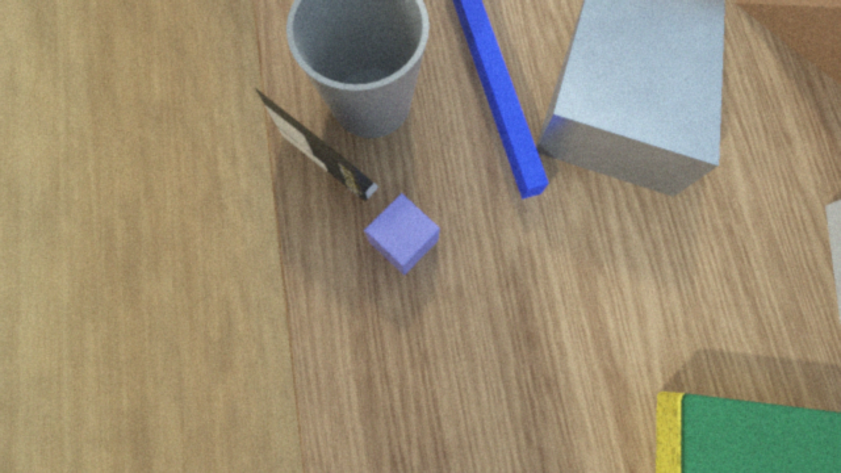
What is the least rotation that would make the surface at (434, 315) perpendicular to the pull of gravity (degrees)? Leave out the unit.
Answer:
0
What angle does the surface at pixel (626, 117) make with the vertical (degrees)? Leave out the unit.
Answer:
72
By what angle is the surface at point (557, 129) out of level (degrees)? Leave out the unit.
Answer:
90
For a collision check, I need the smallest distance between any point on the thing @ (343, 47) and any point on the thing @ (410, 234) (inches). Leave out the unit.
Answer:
2
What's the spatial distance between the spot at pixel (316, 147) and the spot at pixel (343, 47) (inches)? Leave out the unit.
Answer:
3
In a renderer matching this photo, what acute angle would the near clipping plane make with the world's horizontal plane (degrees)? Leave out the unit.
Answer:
14
